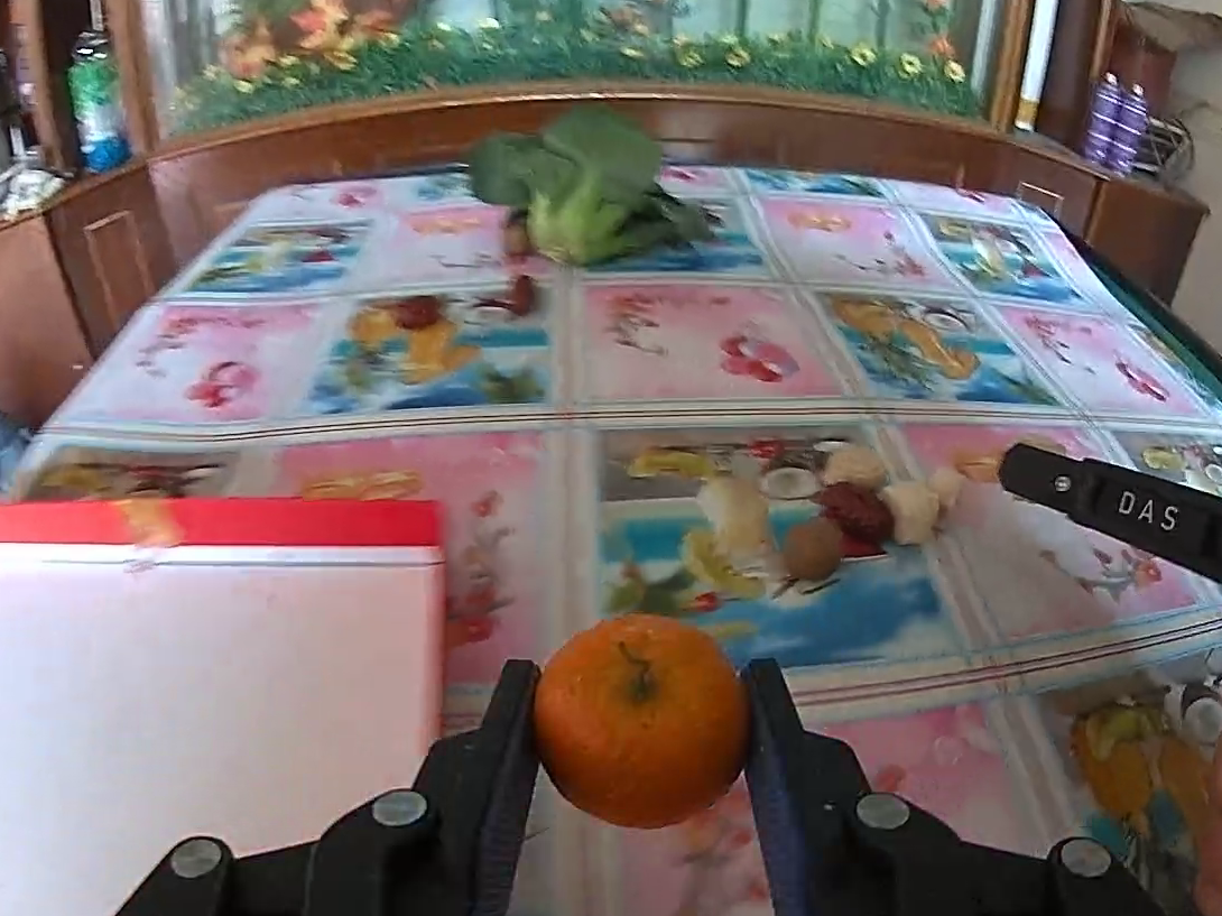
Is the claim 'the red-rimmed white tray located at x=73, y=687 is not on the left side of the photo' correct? no
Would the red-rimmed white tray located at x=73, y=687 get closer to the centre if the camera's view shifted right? no
